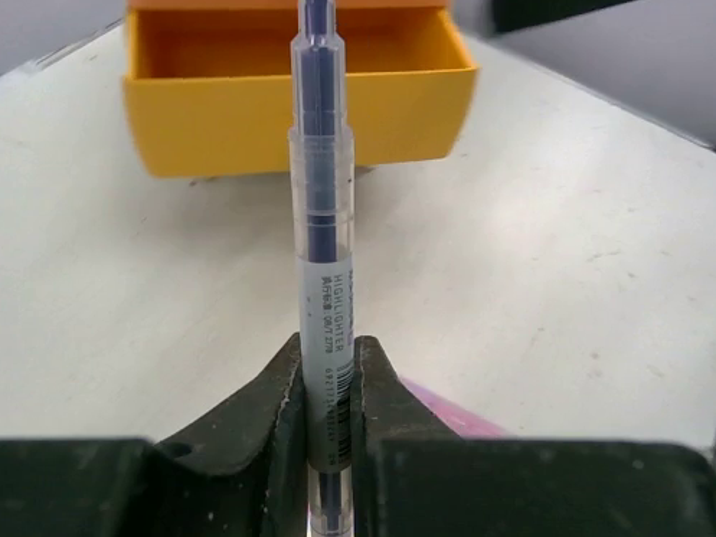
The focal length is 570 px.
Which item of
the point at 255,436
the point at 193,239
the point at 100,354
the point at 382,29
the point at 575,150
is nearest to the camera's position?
the point at 255,436

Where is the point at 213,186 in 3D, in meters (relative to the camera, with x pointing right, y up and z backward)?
(-0.130, 0.074, -0.512)

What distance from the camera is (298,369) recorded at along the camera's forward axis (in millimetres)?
113

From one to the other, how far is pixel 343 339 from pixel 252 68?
15.31 inches

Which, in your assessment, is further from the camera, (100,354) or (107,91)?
(107,91)

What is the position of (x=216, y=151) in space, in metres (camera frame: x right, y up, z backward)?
(-0.093, 0.077, -0.373)

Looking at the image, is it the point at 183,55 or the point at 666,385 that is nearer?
the point at 183,55

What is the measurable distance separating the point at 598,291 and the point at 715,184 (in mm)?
227

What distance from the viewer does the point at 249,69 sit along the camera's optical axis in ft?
1.459

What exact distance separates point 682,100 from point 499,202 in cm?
31.1

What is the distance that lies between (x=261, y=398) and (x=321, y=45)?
0.058 meters

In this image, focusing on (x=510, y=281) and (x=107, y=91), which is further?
(x=107, y=91)

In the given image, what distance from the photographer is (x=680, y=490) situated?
0.032 meters

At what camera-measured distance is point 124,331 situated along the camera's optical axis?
0.422 m

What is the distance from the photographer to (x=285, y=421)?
0.089 m

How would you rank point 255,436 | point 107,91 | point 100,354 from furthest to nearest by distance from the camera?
point 107,91 → point 100,354 → point 255,436

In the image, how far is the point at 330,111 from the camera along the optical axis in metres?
0.084

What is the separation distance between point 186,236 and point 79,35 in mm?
327

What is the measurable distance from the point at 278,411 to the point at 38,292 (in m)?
0.412

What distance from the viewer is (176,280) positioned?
45.3cm

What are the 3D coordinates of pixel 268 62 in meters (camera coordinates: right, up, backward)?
(-0.070, 0.160, -0.444)

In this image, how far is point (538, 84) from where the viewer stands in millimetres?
664

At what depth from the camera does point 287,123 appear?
365 mm
